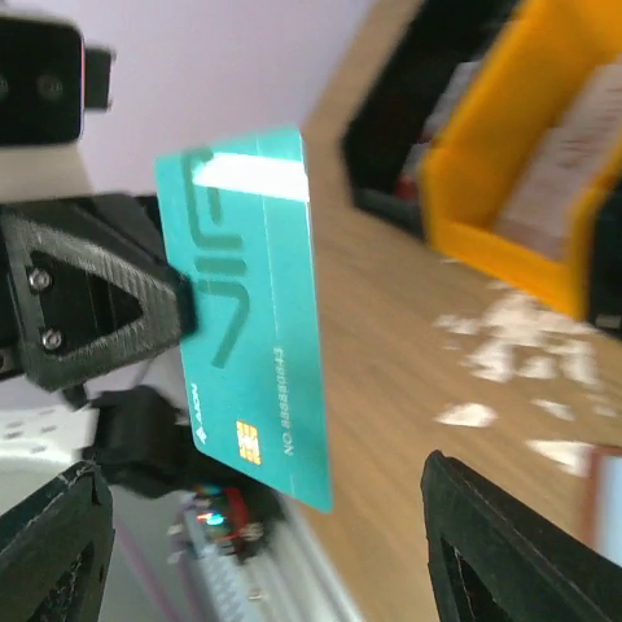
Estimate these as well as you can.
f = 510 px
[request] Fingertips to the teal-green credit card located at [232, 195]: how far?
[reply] My estimate: 63 millimetres.
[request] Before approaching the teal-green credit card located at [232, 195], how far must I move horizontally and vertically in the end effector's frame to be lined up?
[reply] You'd move 8 millimetres to the left and 45 millimetres up.
